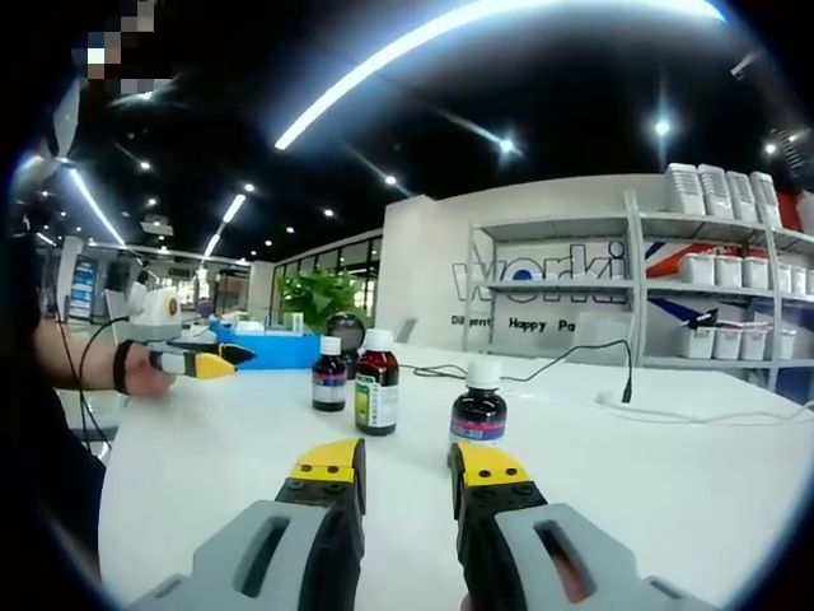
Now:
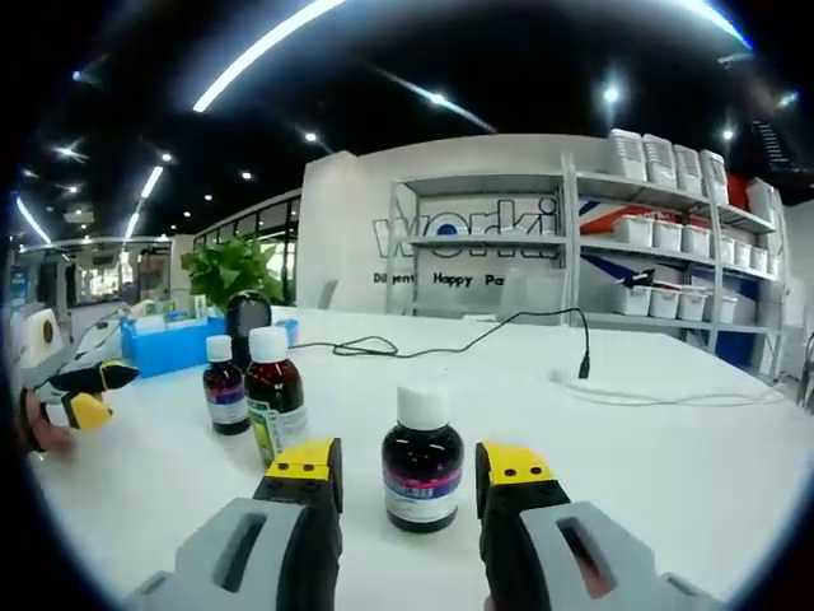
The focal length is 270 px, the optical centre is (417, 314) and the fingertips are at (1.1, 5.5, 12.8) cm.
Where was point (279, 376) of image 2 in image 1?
[384, 363]
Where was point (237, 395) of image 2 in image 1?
[340, 381]
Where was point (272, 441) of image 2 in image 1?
[370, 407]
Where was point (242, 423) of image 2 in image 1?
[339, 404]
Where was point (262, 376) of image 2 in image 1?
[371, 361]
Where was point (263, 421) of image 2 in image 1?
[367, 391]
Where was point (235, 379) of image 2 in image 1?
[341, 370]
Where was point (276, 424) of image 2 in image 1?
[377, 394]
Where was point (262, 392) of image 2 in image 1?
[370, 372]
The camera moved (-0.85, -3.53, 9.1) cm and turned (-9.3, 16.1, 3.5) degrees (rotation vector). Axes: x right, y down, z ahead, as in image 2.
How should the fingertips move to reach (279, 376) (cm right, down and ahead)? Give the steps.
In image 1: (384, 363)
Lens distortion: too large to triangulate
Estimated depth: about 17.2 cm
Right of the camera: about -10.0 cm
Down from the camera: about 4.5 cm
Offset = (right, down, depth) - fingertips = (-10.0, 4.5, 17.2) - (1.1, 5.5, 12.8) = (-11.1, -1.0, 4.4) cm
Between the fingers? no
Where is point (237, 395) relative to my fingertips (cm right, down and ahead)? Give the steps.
In image 1: (340, 381)
Lens distortion: too large to triangulate
Estimated depth: about 21.8 cm
Right of the camera: about -18.2 cm
Down from the camera: about 8.2 cm
Offset = (right, down, depth) - fingertips = (-18.2, 8.2, 21.8) - (1.1, 5.5, 12.8) = (-19.3, 2.7, 9.0) cm
Between the fingers? no
